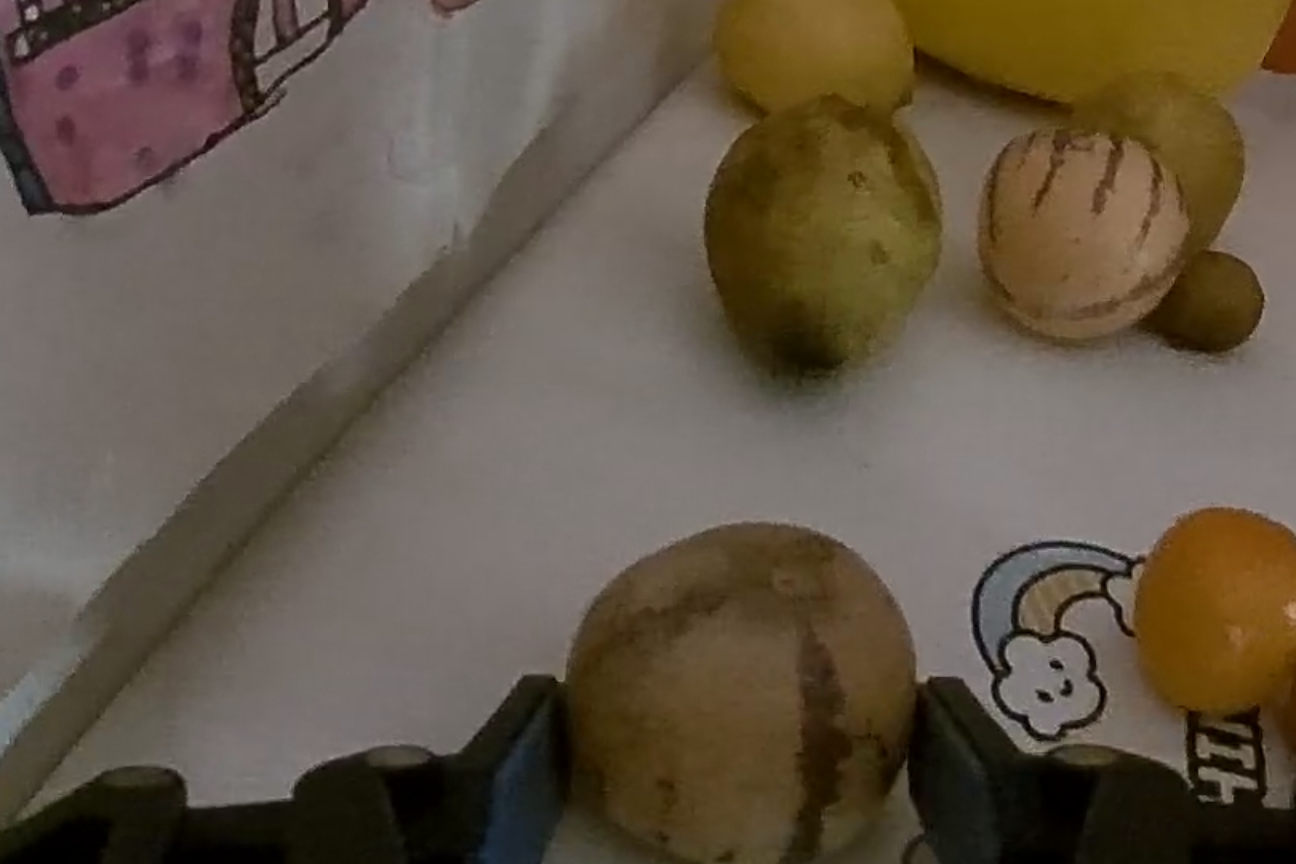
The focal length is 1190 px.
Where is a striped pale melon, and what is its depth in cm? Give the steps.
Pixel: (1088, 224)
Endpoints: (1072, 342), (1098, 135)
Apparent span = √((1098 - 1072)² + (342 - 135)²) = 209 px
True span ≈ 4.9 cm
Depth = focal length × true span / apparent span = 1190 × 4.9 / 209 = 27.9 cm
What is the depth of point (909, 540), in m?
0.218
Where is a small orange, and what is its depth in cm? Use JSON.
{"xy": [1229, 599], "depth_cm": 17.7}
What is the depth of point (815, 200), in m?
0.235
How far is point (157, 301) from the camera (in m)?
0.138
